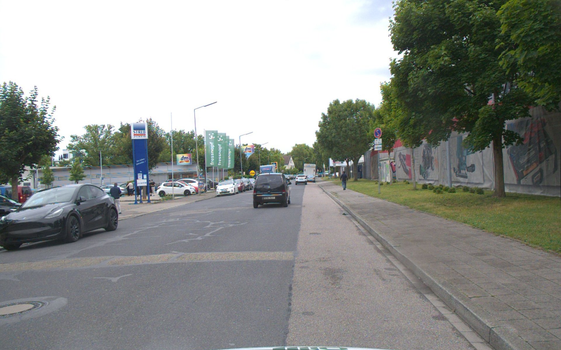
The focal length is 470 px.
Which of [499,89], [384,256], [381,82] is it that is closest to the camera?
[384,256]

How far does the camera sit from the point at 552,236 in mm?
8440

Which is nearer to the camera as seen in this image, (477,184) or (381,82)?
(477,184)

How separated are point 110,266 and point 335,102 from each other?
183 feet

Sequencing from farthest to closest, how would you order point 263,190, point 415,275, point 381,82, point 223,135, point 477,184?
point 223,135 → point 381,82 → point 477,184 → point 263,190 → point 415,275

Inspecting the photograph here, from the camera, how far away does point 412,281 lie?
22.6ft

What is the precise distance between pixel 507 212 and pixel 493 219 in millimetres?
1572

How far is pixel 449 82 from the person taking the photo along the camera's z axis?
15.3 metres

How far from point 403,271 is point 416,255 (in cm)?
57

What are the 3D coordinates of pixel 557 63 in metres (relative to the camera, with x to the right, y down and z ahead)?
(5.16, -1.96, 8.92)

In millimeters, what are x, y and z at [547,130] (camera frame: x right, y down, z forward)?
(9881, -1508, 17764)

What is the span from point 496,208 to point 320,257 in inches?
301

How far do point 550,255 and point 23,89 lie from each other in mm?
24472

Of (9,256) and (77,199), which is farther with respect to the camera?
(77,199)

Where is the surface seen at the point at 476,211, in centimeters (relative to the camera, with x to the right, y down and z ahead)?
(557, 110, 1374)

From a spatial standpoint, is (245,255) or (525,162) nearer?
(245,255)

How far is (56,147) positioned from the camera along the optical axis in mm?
24155

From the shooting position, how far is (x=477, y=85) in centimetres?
1466

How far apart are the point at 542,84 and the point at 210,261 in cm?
696

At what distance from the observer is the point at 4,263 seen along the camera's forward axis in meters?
10.0

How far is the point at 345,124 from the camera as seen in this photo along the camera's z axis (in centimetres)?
5907

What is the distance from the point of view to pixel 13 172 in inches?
925

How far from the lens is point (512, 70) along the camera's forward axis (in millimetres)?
8912
